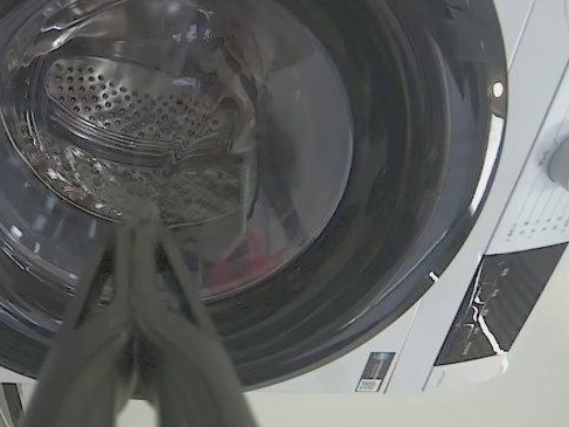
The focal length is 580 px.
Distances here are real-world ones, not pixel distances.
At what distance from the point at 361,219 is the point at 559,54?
16.9cm

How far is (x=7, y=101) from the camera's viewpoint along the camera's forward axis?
0.389 m

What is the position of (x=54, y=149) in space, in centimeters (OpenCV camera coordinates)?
(-18.2, -5.0, 43.2)

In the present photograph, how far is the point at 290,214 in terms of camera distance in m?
0.478

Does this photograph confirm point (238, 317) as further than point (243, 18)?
Yes

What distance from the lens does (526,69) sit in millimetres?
424

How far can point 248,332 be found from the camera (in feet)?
1.651

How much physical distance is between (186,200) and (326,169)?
0.120 meters

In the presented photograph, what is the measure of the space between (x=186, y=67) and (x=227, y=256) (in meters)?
0.173

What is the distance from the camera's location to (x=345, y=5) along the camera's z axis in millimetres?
358

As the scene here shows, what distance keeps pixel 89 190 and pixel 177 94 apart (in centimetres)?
11.7

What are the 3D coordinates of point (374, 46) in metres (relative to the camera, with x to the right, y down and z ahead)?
(0.055, -0.105, 0.376)

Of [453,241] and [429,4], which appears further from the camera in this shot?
[453,241]

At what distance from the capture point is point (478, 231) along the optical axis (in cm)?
51.5

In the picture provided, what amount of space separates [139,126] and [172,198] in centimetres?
7.3

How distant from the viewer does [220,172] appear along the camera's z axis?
1.548 ft

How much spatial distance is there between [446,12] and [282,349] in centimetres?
29.2

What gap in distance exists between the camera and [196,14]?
0.379 meters

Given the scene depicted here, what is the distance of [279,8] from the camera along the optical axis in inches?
14.70

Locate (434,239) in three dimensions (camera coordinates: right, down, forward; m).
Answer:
(0.104, 0.017, 0.458)
